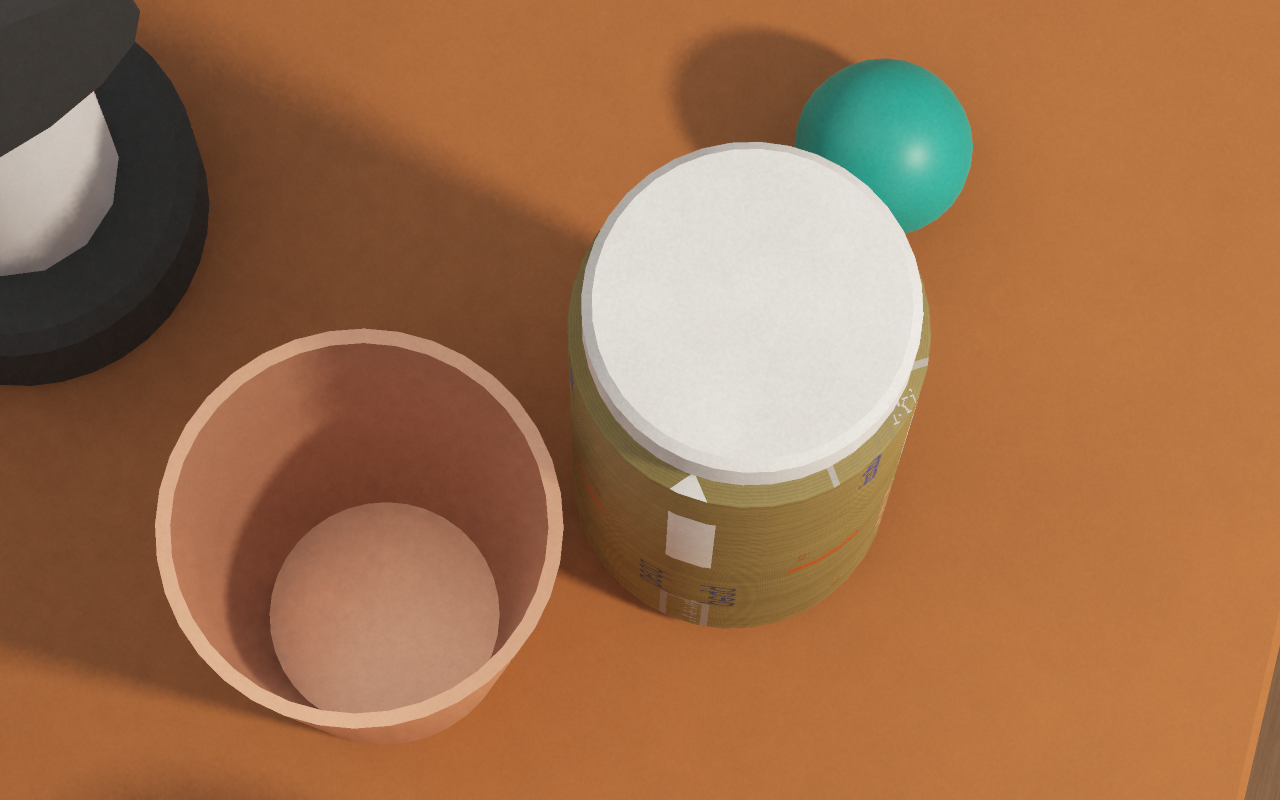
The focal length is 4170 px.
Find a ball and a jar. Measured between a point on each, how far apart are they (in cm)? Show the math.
Ball: at (892, 135), depth ≈ 91.2 cm
Jar: at (742, 381), depth ≈ 78.1 cm
Offset in the image plane ≈ 6.5 cm
Depth offset = 91.2 − 78.1 = 13.1 cm
Straight-line distance = √(offset in the image plane² + depth offset²) = √(6.5² + 13.1²) = 14.6 cm
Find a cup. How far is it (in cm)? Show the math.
Pixel: (360, 533)
Opposite edges: (179, 438), (539, 618)
Apparent size = √((539 − 179)² + (618 − 438)²) = 402 px
Real size ≈ 8.1 cm
Distance = focal length × real size / apparent size = 4170 × 8.1 / 402 = 84.0 cm
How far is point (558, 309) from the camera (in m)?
0.943
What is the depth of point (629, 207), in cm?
78.9
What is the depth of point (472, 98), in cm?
95.4
